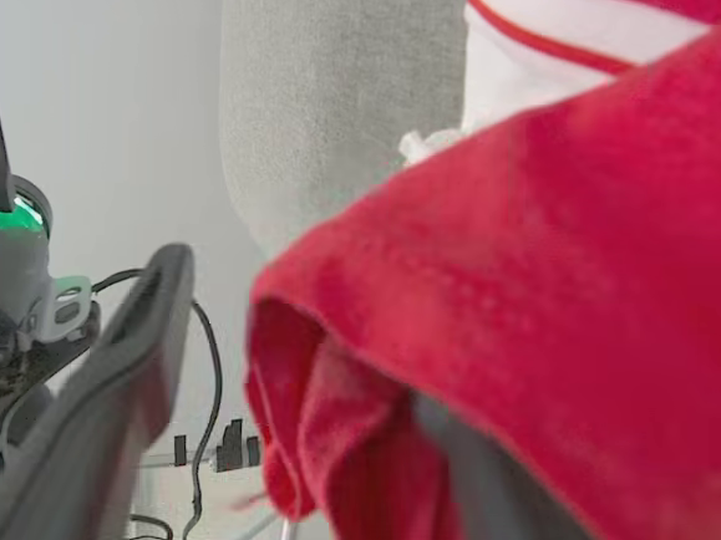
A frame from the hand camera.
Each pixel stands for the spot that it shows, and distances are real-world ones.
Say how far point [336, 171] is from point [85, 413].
20 cm.
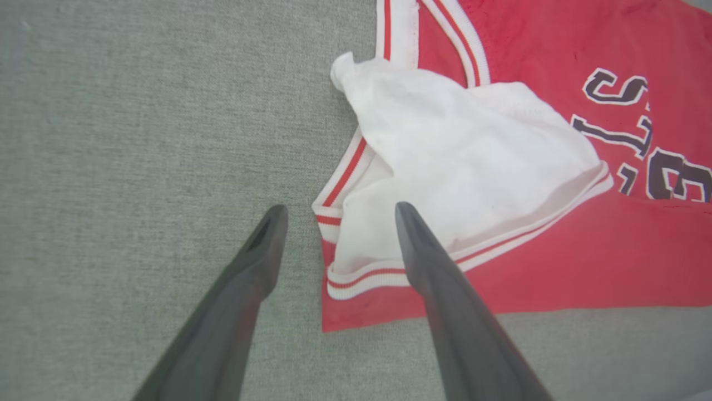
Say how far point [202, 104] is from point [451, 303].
13 cm.
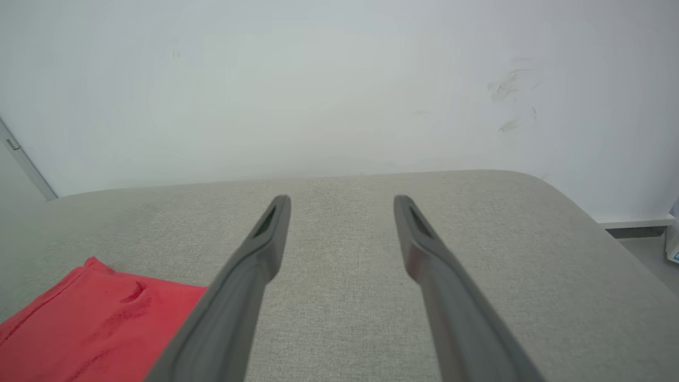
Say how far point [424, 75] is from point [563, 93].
31 cm.
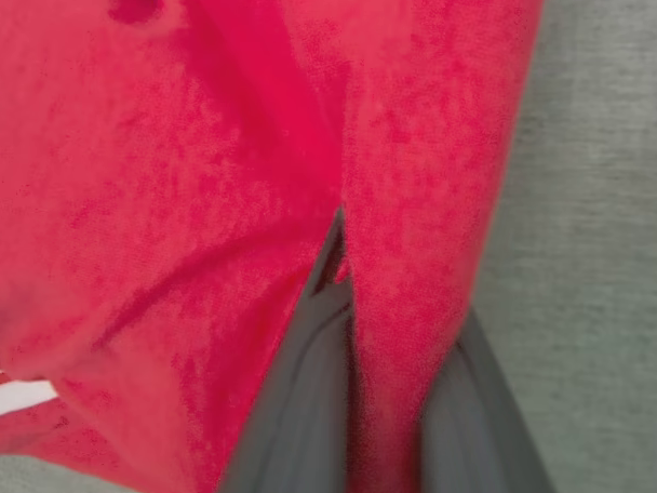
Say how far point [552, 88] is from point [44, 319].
14 cm.
